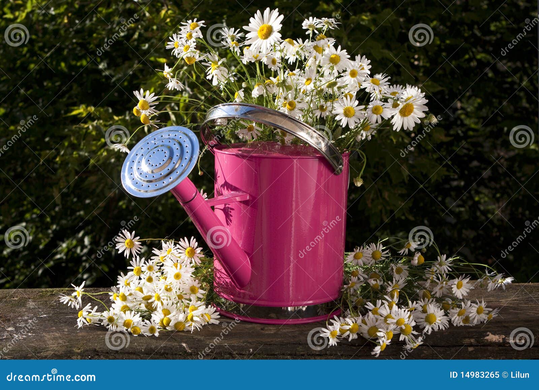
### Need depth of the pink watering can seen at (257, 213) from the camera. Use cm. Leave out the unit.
103.4

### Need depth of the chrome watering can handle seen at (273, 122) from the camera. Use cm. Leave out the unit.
98.4

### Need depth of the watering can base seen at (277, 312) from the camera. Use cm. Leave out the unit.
105.4

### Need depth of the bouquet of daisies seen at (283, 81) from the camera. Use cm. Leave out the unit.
103.7

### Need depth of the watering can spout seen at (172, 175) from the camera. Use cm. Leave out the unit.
96.5

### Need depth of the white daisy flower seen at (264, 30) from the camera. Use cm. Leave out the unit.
103.4

